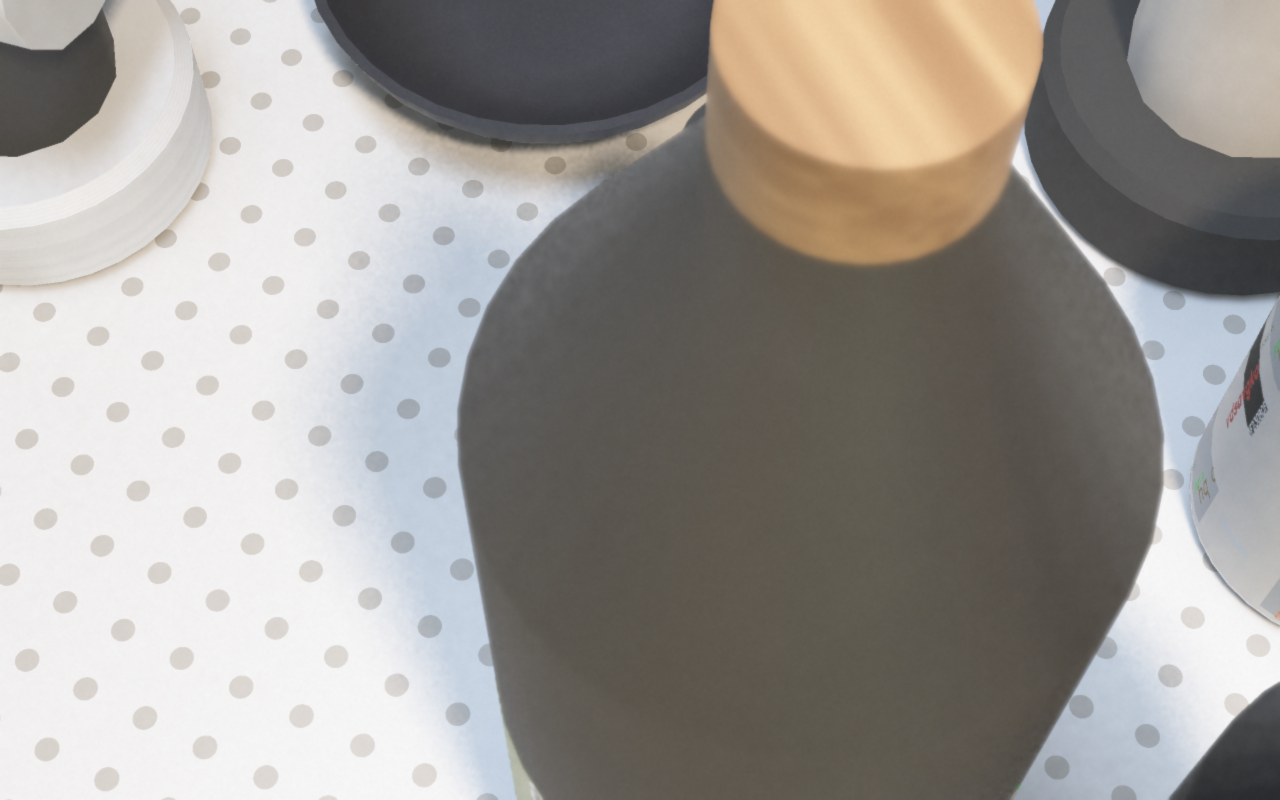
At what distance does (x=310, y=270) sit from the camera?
53.5cm

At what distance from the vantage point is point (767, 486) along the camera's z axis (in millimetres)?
213

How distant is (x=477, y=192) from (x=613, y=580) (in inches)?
12.93

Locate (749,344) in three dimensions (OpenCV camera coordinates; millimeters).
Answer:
(11, -6, 205)

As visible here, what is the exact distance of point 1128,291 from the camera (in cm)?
53.3

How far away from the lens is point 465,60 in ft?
1.841

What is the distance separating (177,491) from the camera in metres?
0.505

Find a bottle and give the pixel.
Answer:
[809, 434]

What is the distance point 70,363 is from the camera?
1.712 ft

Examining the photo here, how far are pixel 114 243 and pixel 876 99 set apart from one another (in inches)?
14.83

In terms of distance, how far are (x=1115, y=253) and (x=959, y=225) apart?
1.156ft

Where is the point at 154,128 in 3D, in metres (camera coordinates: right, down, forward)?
(-0.122, -0.068, 0.514)

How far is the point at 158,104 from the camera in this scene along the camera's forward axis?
516 mm

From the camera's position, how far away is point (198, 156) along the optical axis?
0.537 m

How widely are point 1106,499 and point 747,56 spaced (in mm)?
80

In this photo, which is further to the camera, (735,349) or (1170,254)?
(1170,254)

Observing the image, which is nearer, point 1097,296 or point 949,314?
point 949,314
